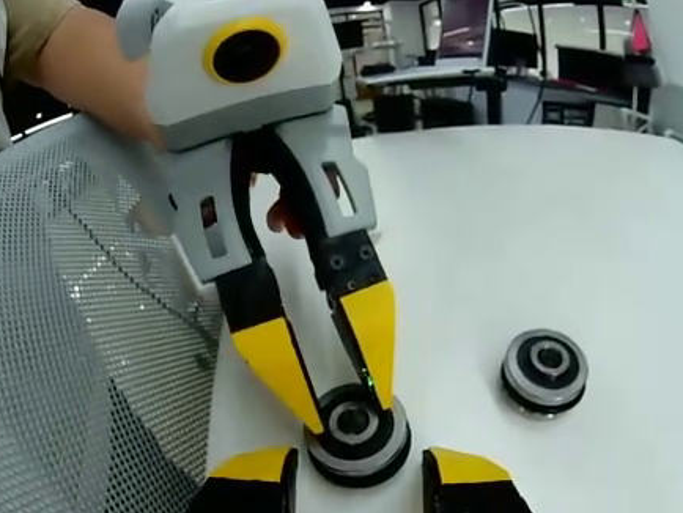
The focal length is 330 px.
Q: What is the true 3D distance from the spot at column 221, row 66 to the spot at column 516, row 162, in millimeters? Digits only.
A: 389
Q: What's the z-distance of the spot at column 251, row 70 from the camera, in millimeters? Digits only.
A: 101
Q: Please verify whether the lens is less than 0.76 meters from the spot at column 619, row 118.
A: no
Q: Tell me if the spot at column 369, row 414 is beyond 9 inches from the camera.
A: no
